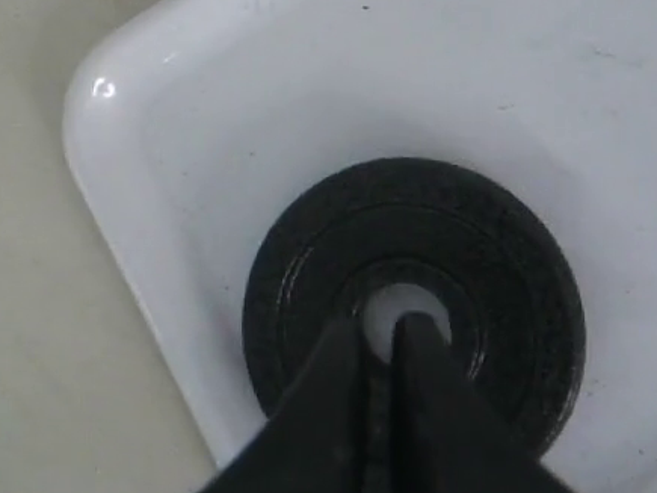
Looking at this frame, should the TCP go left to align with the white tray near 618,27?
no
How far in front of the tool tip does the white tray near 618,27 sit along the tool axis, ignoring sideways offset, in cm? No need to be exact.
10
